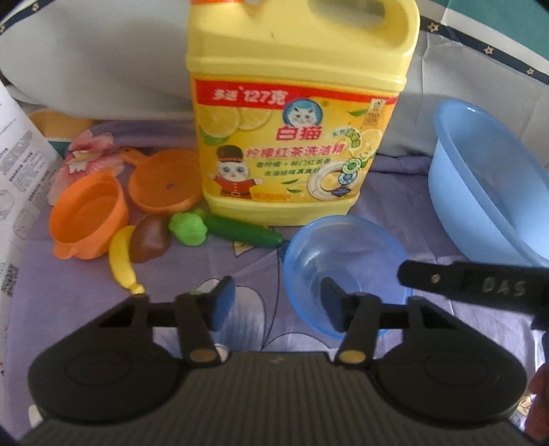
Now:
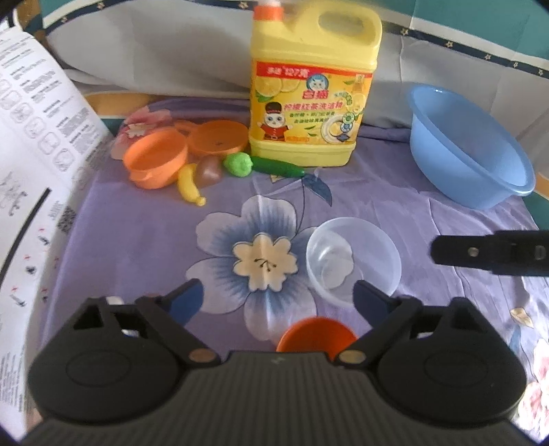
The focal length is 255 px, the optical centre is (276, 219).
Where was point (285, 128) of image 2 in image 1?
[252, 182]
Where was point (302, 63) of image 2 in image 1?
[275, 80]
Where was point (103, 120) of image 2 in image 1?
[50, 143]
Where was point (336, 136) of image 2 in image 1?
[331, 191]
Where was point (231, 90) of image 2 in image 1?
[186, 109]
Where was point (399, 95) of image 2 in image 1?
[419, 113]
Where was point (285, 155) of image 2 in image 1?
[255, 215]
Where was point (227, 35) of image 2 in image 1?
[178, 31]
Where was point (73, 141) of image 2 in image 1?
[14, 177]
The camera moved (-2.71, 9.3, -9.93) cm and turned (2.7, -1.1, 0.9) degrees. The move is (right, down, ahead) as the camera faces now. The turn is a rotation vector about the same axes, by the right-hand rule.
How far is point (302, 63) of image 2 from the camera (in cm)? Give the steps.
Same point in image 1: (275, 80)
Lens distortion: too large to triangulate
Estimated depth ~ 23.5 cm
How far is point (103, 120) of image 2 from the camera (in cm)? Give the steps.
Same point in image 1: (50, 143)
Lens distortion: too large to triangulate
Estimated depth ~ 40.9 cm
